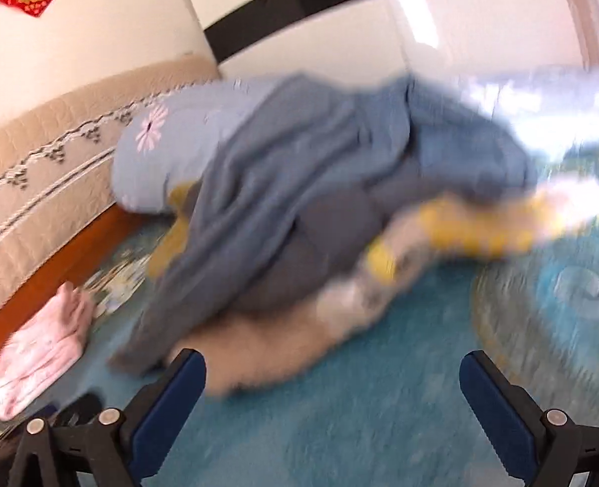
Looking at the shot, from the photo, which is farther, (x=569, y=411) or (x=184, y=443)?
(x=184, y=443)

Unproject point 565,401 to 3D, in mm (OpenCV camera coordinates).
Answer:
(139, 83, 99)

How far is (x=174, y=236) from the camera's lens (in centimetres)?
44.9

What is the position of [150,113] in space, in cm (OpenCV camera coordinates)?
(-51.0, -44.0, 88.5)

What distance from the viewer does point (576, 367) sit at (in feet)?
0.36

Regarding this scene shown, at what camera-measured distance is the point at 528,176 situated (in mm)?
231

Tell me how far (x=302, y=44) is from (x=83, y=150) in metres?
1.25

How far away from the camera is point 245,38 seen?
151.6 centimetres

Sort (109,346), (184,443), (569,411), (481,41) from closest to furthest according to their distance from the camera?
(569,411) < (184,443) < (109,346) < (481,41)

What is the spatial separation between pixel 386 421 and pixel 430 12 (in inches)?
65.91

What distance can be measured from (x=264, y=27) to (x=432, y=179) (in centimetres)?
174.5

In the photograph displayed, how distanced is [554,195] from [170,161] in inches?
32.86

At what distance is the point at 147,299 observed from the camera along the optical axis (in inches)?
18.93

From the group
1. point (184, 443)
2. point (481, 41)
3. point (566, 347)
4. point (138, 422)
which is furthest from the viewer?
point (481, 41)

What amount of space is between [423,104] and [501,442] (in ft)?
0.97

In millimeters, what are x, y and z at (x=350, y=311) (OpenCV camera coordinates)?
(36, 49, 216)

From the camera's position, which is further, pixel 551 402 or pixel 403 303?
pixel 403 303

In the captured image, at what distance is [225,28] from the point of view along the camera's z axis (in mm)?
1511

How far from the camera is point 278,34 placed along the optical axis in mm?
1447

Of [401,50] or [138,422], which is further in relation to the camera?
[401,50]

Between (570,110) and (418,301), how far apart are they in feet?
1.35

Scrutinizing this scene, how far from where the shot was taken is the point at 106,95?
0.91m

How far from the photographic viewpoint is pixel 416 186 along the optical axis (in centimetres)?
21.4
